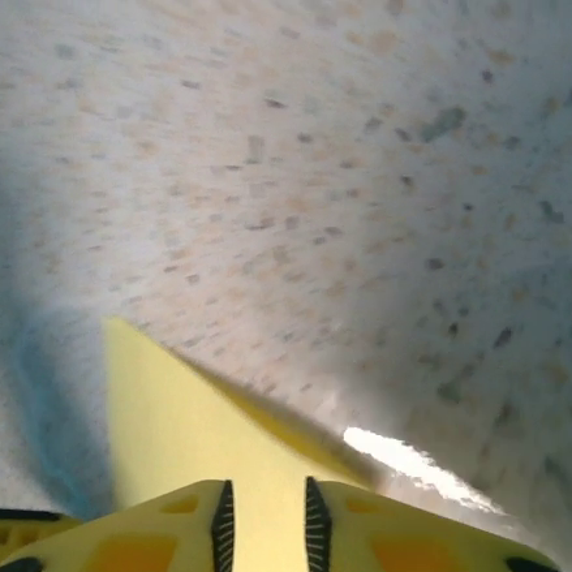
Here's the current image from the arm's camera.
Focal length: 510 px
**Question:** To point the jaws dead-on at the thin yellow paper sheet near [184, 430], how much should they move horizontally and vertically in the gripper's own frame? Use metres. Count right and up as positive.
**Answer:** -0.024, -0.023

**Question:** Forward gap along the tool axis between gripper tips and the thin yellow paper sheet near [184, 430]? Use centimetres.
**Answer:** 5.0

